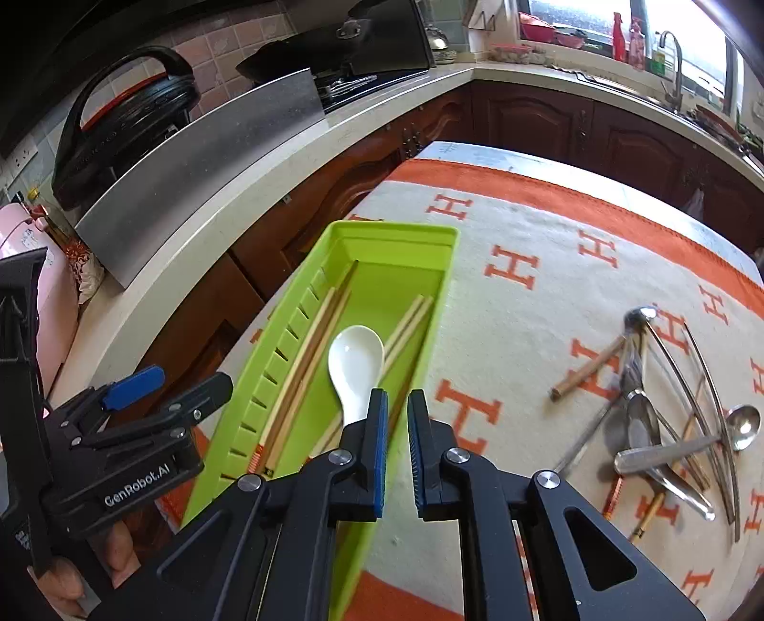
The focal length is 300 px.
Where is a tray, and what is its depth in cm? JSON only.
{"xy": [404, 262], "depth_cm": 26.3}
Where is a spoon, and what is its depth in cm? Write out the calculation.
Location: (356, 352)
Opposite edges: (330, 375), (379, 375)
Apparent span = 379 - 330 = 49 px
Real span: about 3.4 cm
Distance from the camera = focal length * real span / apparent span = 300 * 3.4 / 49 = 20.8 cm
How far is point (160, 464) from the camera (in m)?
0.079
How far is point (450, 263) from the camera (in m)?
0.201
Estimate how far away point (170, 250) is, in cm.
20.5
